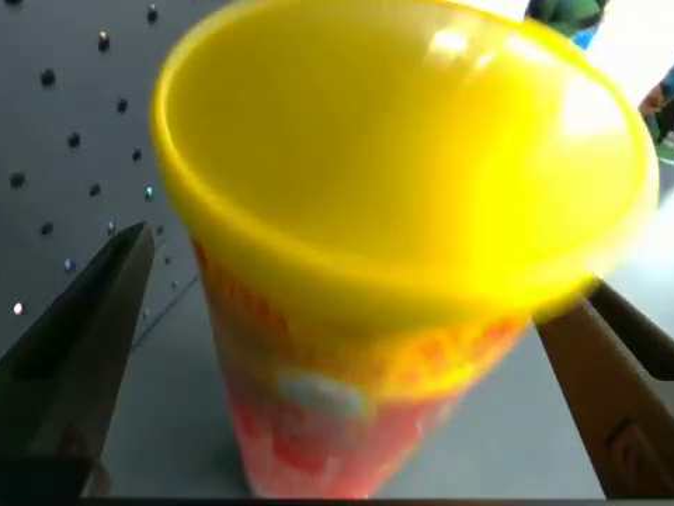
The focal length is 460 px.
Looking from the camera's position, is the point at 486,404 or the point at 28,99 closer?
the point at 28,99

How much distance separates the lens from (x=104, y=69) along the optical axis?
0.178 meters

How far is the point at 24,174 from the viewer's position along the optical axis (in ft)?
0.535

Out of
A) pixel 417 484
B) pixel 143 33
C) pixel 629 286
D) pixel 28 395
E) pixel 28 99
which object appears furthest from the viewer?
pixel 629 286

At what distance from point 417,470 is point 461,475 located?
2.2cm

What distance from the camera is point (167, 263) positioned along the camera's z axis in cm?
26.6

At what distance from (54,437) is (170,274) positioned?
0.696 feet

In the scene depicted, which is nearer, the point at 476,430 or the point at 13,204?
the point at 13,204

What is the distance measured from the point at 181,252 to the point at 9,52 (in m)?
0.147

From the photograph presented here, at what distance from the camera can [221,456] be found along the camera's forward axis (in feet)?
0.766

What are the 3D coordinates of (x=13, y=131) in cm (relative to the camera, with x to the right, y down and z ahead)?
(-11.4, -4.3, 15.3)

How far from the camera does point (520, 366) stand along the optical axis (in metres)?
0.279

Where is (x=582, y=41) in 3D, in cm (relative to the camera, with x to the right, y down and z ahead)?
(20.0, -17.3, 39.6)

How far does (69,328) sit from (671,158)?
472mm

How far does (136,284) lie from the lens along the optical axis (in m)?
0.107

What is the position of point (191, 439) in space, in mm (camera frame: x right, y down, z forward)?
(-77, 99, 237)

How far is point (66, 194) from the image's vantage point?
184 mm

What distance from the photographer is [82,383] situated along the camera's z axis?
7.8 cm

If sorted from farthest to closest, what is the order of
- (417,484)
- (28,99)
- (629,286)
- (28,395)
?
(629,286) → (417,484) → (28,99) → (28,395)

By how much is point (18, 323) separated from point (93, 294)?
0.431 feet

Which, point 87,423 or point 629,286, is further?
point 629,286

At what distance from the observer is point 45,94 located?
6.25 inches

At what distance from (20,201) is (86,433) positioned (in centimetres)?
12.5
